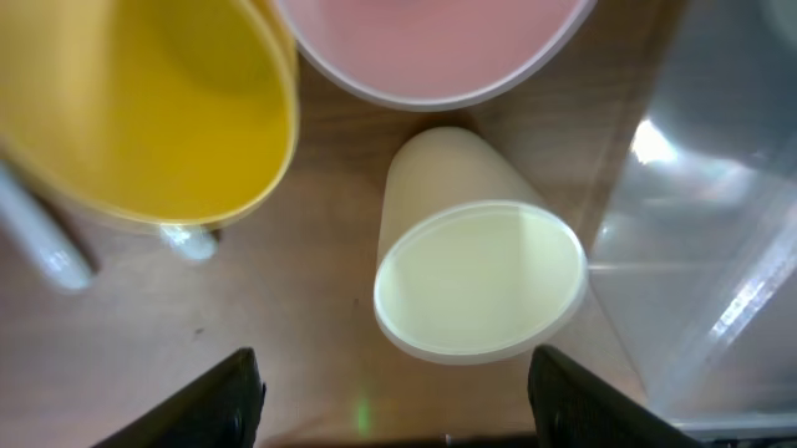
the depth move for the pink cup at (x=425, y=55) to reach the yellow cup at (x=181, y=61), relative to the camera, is farther
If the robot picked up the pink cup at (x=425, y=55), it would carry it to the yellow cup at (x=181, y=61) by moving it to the left in the frame.
